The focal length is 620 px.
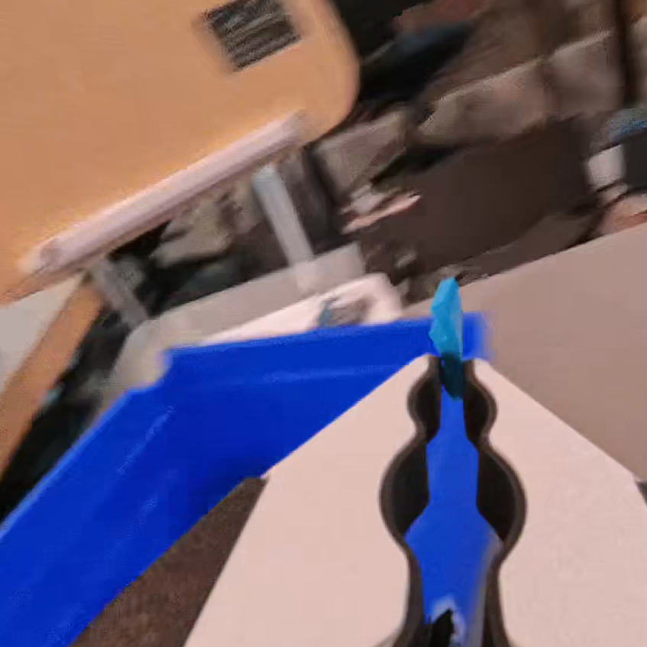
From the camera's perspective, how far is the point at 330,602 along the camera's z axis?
7.2 centimetres

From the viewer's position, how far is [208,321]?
0.690 meters

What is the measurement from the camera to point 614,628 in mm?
62

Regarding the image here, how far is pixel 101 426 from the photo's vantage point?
36.5cm

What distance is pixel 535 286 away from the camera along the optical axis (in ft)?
1.608

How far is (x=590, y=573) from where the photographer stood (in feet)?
0.229

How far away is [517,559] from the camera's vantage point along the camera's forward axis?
0.074 m

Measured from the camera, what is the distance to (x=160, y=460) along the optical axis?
0.388 metres
